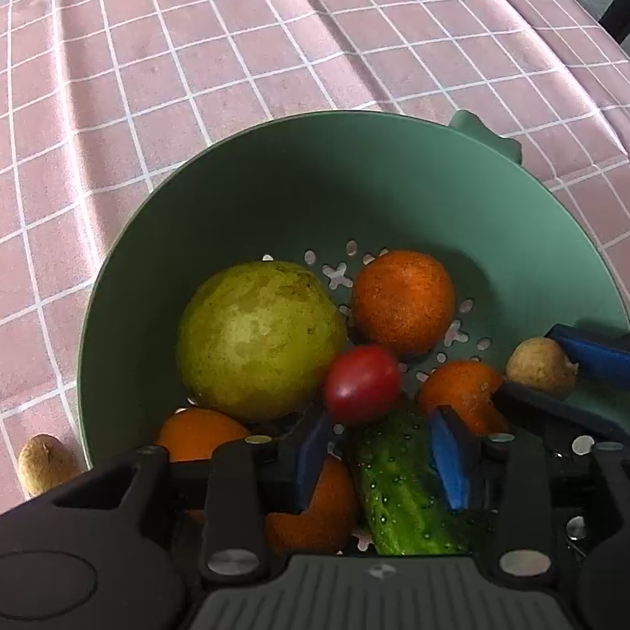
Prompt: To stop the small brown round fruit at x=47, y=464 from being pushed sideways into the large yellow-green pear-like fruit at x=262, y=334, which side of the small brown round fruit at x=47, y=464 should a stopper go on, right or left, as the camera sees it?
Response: right

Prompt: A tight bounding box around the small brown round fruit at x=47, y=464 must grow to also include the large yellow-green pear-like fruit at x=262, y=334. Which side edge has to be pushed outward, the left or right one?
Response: right

